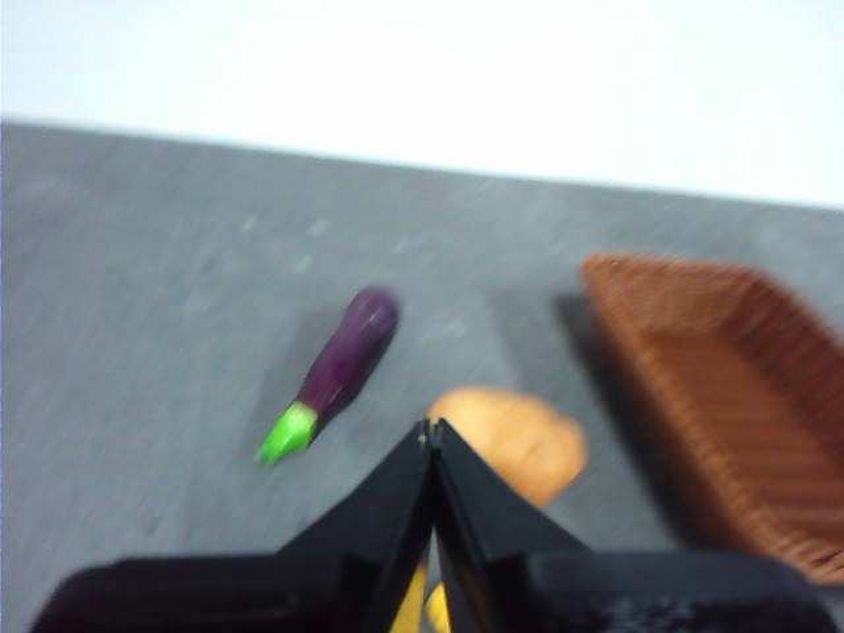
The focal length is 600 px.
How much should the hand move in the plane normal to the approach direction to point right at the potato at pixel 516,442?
Right: 45 millimeters, down: 103 millimeters
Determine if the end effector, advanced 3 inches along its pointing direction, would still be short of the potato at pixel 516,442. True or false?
True
